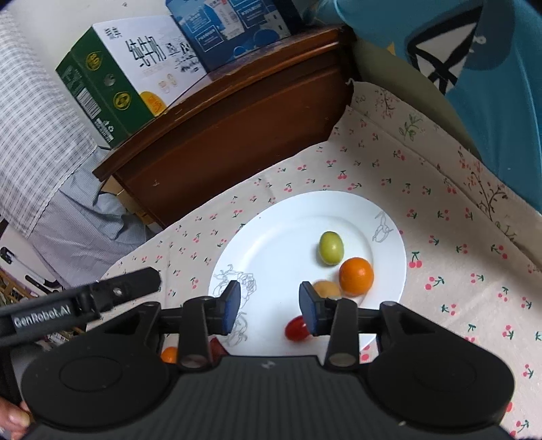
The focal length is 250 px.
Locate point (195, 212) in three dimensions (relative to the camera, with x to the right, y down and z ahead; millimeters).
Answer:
(-120, -26, 410)

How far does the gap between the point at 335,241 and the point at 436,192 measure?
0.12m

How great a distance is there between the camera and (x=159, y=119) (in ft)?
1.07

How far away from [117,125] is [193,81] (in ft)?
0.73

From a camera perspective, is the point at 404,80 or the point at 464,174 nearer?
the point at 464,174

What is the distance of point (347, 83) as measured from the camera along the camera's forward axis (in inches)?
11.54

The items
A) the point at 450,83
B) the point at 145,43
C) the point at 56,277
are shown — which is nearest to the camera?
the point at 450,83

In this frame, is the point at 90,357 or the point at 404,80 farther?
the point at 404,80

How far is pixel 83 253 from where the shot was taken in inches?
22.28

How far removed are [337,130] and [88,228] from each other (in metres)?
0.62

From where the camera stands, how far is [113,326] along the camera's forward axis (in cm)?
6.9

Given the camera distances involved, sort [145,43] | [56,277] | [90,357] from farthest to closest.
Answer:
[56,277]
[145,43]
[90,357]

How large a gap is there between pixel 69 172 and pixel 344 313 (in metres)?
0.71

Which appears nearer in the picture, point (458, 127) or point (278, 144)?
point (458, 127)

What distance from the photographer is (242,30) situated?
0.42 meters

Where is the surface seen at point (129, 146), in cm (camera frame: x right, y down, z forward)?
(-22.3, -13.2, 34.9)

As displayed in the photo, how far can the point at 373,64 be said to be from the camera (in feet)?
0.82

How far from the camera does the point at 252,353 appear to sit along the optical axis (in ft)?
0.65

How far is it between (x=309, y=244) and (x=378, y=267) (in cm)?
8.2

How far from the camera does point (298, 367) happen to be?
5.5 cm

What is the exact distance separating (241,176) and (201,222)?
0.355 feet

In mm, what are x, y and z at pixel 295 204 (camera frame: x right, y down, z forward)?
(33, -28, 299)

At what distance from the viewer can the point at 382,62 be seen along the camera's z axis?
22.2 cm
